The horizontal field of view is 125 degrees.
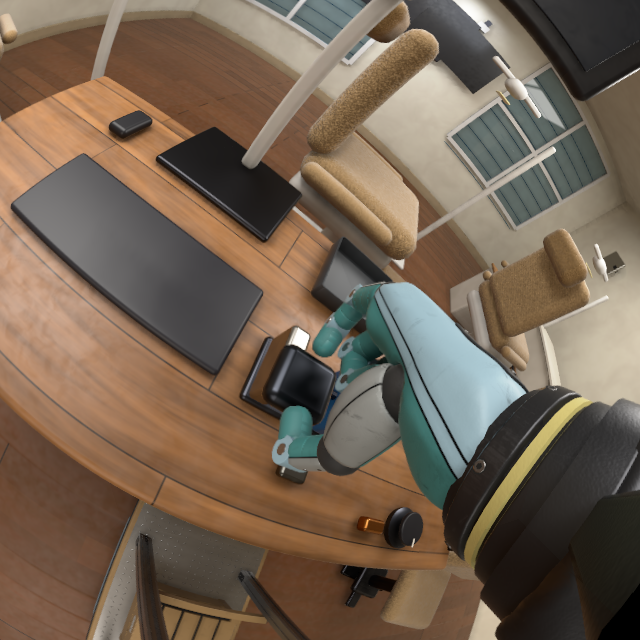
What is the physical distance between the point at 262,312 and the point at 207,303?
0.353 feet

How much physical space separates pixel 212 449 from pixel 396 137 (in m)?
4.516

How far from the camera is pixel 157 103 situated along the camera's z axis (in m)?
1.628

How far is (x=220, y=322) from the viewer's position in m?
0.432

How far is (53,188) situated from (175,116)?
2.054 meters

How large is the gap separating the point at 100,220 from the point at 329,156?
1.033m

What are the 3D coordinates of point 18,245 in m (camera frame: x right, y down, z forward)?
(-0.453, -0.112, 0.265)

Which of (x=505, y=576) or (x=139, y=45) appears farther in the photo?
(x=139, y=45)

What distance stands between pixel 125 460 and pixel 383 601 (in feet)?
6.588

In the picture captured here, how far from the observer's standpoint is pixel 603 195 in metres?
2.830

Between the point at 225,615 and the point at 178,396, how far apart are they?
0.808 m

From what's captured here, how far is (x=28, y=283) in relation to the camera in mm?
268

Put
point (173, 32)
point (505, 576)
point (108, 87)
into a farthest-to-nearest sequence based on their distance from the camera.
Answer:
1. point (173, 32)
2. point (108, 87)
3. point (505, 576)

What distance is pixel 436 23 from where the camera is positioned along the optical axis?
207.0cm

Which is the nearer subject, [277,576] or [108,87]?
[108,87]

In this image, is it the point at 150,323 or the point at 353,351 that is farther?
the point at 150,323

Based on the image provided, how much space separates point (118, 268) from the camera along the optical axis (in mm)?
354

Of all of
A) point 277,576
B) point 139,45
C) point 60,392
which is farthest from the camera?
point 139,45

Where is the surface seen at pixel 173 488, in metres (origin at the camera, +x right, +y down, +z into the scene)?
(-0.193, 0.222, 0.311)

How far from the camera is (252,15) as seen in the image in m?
2.538

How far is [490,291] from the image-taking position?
2.043 meters

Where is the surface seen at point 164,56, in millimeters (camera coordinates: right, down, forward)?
(-1617, -2740, 1872)

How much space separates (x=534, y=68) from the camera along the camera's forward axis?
2084 millimetres
